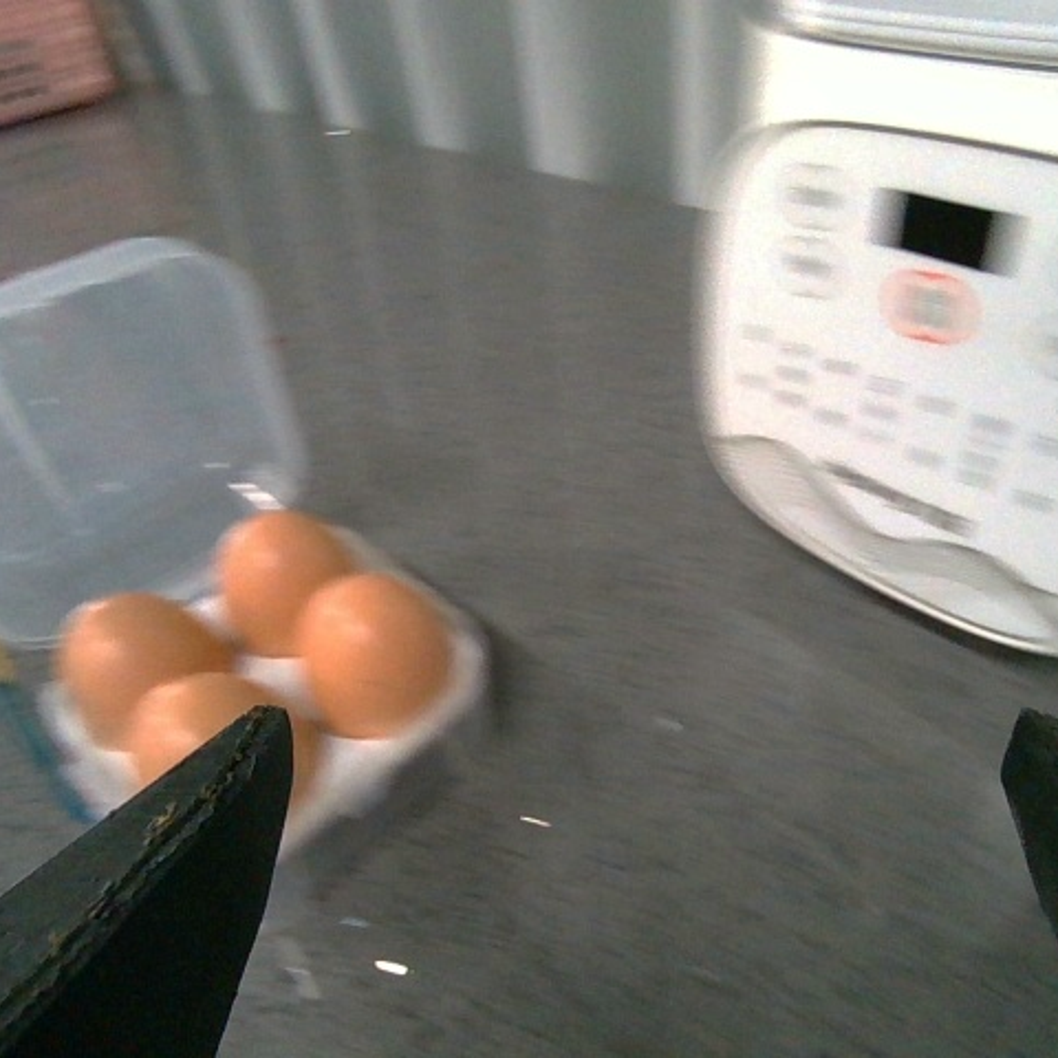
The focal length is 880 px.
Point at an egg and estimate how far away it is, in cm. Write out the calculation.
Position in the image: (373, 638)
Edge pixels: (355, 574), (397, 729)
Apparent size = √((397 - 355)² + (729 - 574)²) = 161 px
True size ≈ 4.3 cm
Distance from the camera = focal length · true size / apparent size = 880 · 4.3 / 161 = 23.5 cm
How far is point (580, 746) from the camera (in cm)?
25.8
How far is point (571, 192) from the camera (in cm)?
62.5
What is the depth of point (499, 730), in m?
0.265
